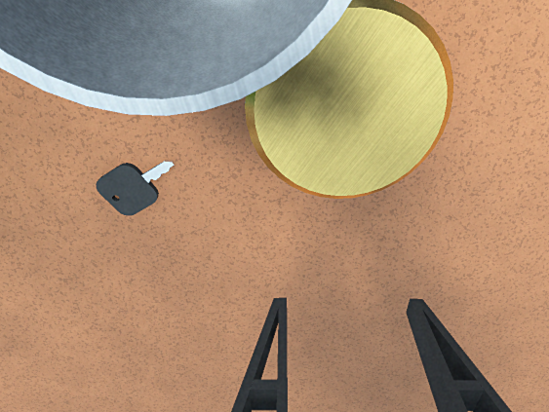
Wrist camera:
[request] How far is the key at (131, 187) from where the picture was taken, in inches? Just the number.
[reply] 8.0
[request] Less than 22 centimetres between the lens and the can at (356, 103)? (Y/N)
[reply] Y
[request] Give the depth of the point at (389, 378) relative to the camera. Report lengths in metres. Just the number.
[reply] 0.302
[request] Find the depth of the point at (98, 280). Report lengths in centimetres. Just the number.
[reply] 24.6
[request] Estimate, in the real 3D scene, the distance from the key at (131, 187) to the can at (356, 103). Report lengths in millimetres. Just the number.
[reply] 129
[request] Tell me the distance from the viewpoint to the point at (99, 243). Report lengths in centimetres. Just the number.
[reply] 22.9
